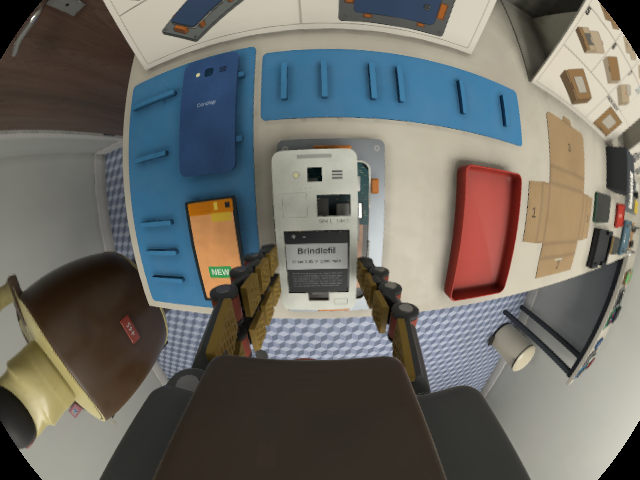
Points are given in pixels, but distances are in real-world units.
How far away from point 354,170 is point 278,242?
0.268 ft

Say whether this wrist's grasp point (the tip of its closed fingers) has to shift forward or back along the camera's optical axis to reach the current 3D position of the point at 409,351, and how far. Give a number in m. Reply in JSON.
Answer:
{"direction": "back", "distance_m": 0.091}

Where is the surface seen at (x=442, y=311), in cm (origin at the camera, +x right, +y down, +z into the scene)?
(79.7, 46.5, 123.7)

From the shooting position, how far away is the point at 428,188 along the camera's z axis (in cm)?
21.4

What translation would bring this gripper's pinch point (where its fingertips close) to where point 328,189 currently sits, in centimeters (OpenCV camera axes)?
(0.8, -6.7, -0.3)

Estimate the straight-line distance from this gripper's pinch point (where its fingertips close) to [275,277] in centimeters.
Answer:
3.6

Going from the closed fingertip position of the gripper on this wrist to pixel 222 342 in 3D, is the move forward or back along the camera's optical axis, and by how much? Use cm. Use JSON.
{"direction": "back", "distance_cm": 9.7}

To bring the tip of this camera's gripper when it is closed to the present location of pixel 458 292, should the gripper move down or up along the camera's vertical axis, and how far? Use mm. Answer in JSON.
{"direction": "down", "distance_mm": 39}

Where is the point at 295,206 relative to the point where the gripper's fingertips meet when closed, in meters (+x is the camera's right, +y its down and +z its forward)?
(-0.017, -0.055, 0.001)

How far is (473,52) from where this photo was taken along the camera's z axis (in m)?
0.16

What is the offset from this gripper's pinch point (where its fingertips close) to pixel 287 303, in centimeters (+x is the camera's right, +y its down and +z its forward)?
(-2.7, 2.7, 2.3)

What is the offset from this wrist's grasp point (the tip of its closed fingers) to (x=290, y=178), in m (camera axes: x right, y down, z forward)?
(-0.020, -0.075, -0.005)

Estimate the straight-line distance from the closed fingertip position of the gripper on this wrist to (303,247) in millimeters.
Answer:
28

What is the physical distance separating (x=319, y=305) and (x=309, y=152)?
12.8 cm

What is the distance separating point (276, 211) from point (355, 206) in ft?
0.20

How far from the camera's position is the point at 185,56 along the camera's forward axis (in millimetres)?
169

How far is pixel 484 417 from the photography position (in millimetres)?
28

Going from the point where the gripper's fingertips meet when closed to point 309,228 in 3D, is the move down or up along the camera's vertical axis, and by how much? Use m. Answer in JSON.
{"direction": "up", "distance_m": 0.038}

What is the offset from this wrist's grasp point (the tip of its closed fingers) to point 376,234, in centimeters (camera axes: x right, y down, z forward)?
(5.9, -3.5, 5.3)

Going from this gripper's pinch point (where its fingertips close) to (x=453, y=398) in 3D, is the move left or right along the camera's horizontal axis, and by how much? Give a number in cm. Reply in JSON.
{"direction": "right", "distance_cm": 3.3}
